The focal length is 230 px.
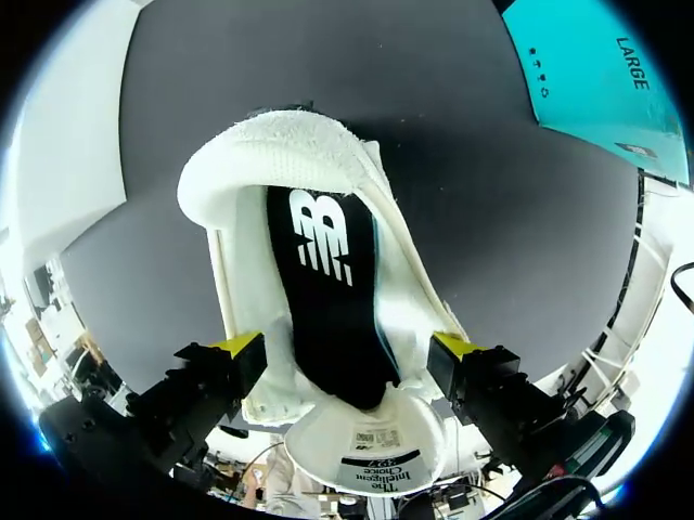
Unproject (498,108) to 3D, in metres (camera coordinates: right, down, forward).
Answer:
(0.123, -0.119, 0.129)

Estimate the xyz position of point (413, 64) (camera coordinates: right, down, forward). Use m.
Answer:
(0.049, -0.140, 0.120)

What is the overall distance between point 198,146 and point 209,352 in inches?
6.11

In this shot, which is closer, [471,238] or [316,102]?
[316,102]

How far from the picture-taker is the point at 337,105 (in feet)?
0.440

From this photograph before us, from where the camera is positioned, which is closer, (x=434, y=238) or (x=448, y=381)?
(x=448, y=381)

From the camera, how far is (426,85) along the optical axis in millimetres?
127

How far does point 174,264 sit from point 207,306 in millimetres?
53

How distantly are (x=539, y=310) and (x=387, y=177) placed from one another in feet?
0.795

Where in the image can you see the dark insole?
(326, 282)

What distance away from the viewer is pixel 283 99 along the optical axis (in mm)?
131

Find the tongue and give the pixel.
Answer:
(368, 434)

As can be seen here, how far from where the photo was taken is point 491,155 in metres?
0.144

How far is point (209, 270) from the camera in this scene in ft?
0.583

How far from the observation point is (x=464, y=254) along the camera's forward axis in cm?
17.4

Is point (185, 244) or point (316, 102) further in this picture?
point (185, 244)

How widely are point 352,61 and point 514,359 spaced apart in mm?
195

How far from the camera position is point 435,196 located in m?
0.157

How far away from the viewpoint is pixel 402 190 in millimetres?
156
